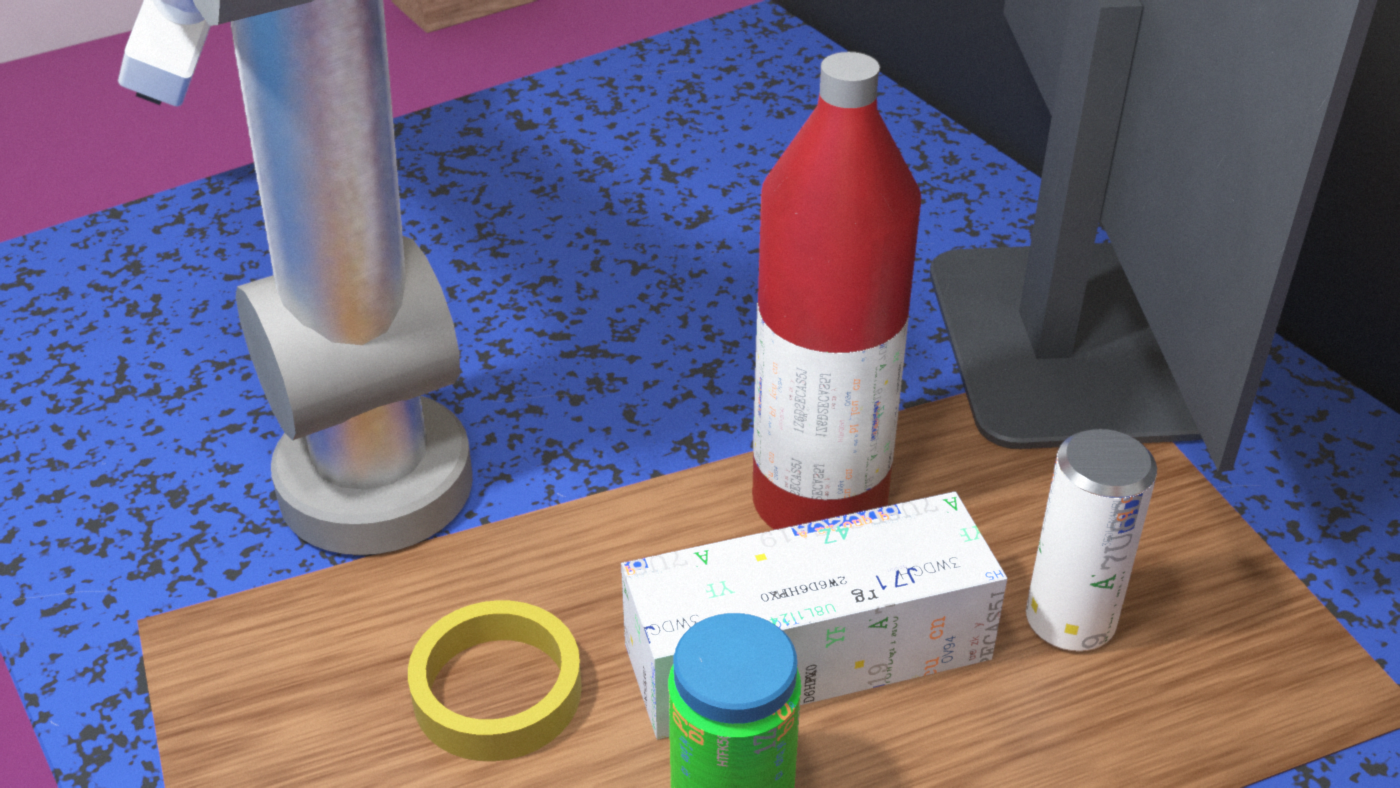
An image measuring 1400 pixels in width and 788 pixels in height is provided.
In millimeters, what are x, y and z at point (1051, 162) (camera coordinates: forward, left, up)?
(1043, -234, 154)

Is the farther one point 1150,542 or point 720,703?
point 1150,542

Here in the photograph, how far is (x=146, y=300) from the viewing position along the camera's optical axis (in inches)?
46.18

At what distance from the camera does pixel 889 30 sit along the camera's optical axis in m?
1.412

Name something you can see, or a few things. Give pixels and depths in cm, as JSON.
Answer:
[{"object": "jar", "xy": [734, 705], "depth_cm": 74.7}, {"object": "box", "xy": [828, 598], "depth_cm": 85.2}]

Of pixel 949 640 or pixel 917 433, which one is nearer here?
pixel 949 640

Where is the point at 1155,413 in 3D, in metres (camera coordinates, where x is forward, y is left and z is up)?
(1.058, -0.308, -0.013)

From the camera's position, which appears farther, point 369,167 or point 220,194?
point 220,194

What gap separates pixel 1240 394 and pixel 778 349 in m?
0.251

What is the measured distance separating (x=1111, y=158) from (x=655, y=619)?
1.390 ft

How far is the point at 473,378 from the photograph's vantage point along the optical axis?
3.624 ft

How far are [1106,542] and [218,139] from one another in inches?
78.65

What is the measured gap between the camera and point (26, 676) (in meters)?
0.903

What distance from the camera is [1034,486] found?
3.344ft

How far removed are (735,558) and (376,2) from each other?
353 mm

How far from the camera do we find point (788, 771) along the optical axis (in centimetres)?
80.0

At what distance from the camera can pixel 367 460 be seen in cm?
95.3

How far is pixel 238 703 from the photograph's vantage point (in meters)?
0.886
